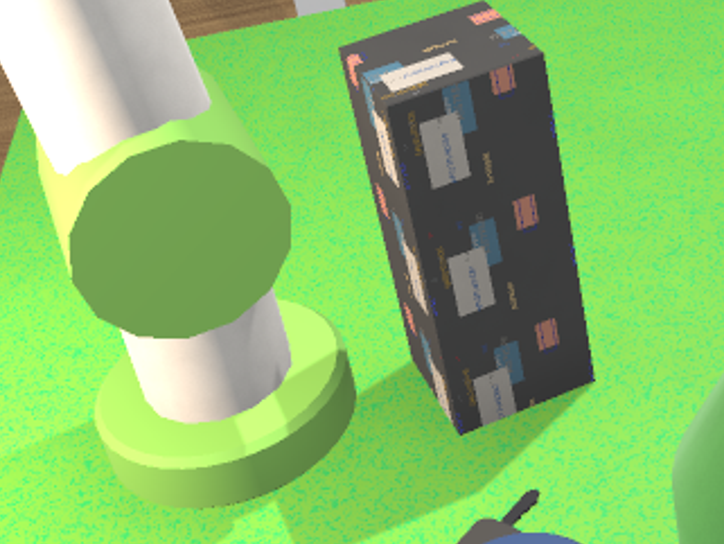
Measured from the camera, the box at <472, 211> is 678 mm away.
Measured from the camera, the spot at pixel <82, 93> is 633 mm away.
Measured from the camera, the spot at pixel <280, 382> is 755 mm away.
